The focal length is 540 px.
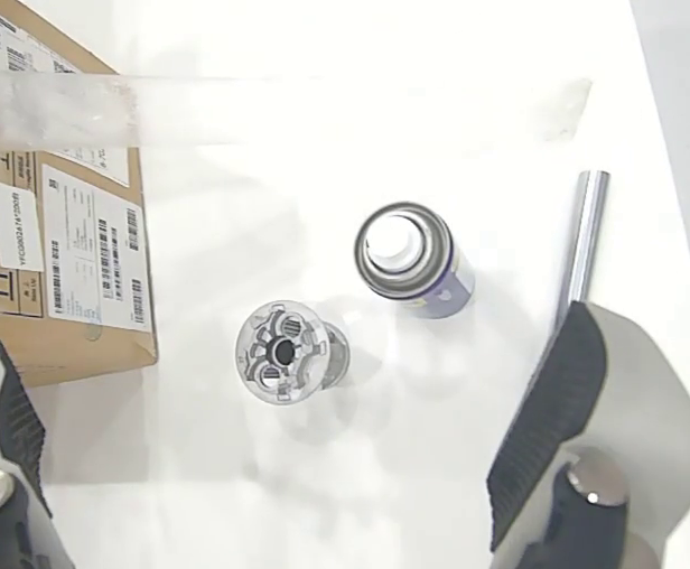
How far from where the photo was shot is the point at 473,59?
13.42 inches

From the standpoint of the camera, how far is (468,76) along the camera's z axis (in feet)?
1.117

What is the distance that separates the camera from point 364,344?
341mm

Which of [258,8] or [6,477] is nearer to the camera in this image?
[6,477]

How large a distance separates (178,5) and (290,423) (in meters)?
0.338

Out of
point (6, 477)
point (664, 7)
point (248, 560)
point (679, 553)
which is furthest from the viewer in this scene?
point (664, 7)

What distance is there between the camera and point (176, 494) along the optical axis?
37.1 centimetres

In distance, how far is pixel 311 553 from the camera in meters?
0.333

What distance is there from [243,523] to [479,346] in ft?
0.629

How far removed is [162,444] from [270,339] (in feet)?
0.492

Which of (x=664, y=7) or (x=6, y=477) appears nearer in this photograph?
(x=6, y=477)

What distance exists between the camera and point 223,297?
37.9 cm

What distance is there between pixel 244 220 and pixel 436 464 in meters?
0.204

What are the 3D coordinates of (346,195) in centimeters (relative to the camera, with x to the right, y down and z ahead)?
(-0.2, -5.3, 35.8)

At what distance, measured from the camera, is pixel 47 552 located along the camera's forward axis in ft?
0.238

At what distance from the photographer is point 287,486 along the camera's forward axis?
1.130ft

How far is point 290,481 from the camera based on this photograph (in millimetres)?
344

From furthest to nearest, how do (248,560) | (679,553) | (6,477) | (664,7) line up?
(664,7) → (248,560) → (679,553) → (6,477)

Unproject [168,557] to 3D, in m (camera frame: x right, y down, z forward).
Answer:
(-0.125, 0.195, 0.366)

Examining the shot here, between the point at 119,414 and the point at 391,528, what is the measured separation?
0.217 m

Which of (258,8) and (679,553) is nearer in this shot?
(679,553)

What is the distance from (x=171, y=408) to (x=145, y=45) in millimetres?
291

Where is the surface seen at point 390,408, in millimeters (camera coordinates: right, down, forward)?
(24, 79, 330)
